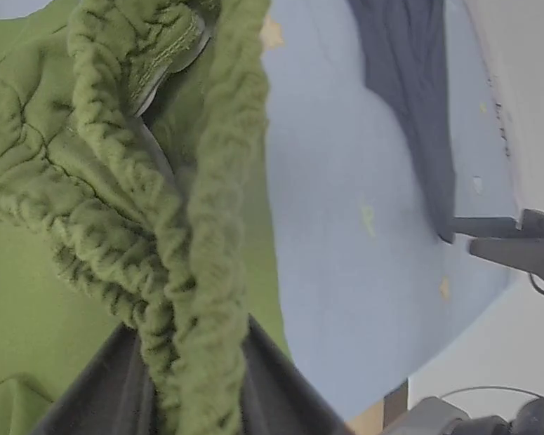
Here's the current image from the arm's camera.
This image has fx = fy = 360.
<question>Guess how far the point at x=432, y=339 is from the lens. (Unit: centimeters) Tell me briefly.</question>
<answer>The range from the camera to the point at x=432, y=339 is 53.1 cm.</answer>
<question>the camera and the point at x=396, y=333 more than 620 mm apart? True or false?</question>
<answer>False</answer>
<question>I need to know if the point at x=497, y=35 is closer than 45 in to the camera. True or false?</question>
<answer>True</answer>
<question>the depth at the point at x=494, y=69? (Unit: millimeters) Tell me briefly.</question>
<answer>Seen from the camera, the point at x=494, y=69 lies at a depth of 809 mm.</answer>
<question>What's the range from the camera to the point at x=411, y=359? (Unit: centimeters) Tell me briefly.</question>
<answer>In this image, the depth of the point at x=411, y=359 is roughly 49.4 cm.</answer>
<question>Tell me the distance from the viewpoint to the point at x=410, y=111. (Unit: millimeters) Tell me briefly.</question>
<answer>The distance from the camera to the point at x=410, y=111 is 485 mm.</answer>
